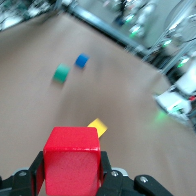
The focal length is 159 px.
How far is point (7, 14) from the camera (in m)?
0.854
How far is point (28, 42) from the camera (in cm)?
79.8
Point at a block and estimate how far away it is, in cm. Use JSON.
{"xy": [71, 161], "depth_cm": 13.7}
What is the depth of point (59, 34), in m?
1.085
